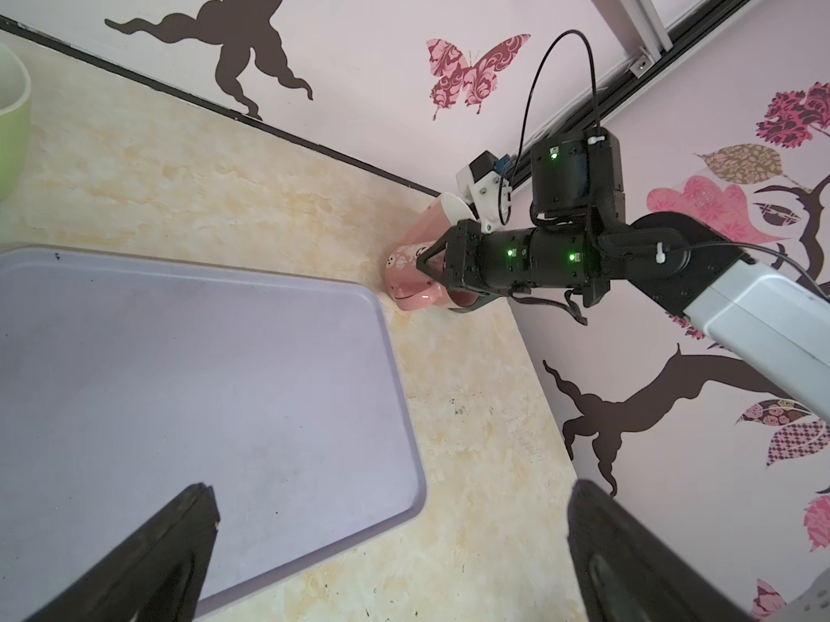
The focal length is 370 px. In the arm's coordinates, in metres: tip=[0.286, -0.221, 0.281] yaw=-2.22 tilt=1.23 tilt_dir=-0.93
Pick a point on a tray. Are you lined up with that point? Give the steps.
Tray: at (175, 379)
Where the gripper would land if it went straight down: (160, 568)
Error right in the picture ≈ -0.032 m (measured in the arm's xy plane; from this camera angle, the point appears right of the landing spot)
Error up in the picture ≈ 0.125 m
Picture right, in the arm's axes = (cos(yaw), sin(yaw)) = (cos(-2.22), sin(-2.22)) = (-0.605, -0.797)
Picture up, in the arm's axes = (-sin(yaw), cos(yaw)) = (0.797, -0.605)
Move = error right × picture right + error up × picture up = -0.032 × (-0.605, -0.797) + 0.125 × (0.797, -0.605) = (0.119, -0.050) m
Goal = tip + move = (0.286, -0.221) + (0.119, -0.050) = (0.405, -0.271) m
Length of the move = √(0.119² + (-0.050)²) = 0.129 m
Lined up (within 0.02 m)? 0.129 ≥ 0.02, so no
